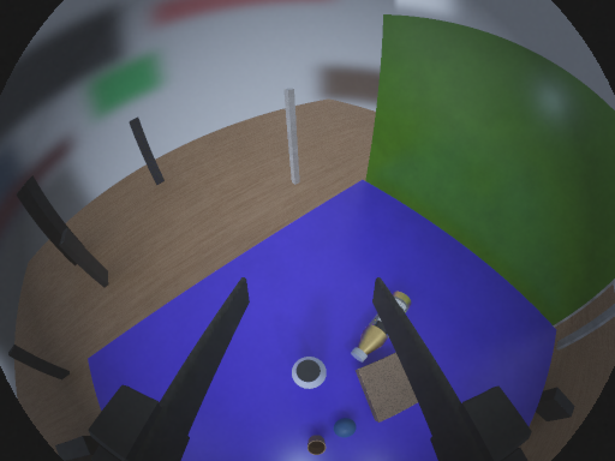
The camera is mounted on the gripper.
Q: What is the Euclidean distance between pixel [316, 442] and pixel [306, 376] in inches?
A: 7.9 inches
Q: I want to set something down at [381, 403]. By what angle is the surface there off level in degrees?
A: 0°
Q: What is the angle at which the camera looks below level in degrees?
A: 48°
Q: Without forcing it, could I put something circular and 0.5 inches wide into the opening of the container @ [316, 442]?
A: Yes
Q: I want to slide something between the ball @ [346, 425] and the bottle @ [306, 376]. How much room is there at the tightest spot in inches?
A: 3.1 inches
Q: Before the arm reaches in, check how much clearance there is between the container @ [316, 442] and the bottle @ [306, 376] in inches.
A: 4.0 inches
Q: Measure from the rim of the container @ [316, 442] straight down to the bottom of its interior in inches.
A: 1.5 inches
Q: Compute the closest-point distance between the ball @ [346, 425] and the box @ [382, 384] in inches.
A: 1.5 inches
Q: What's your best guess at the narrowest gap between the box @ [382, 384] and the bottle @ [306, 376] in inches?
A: 2.4 inches
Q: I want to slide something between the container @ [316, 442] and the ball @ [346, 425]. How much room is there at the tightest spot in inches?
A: 0.9 inches
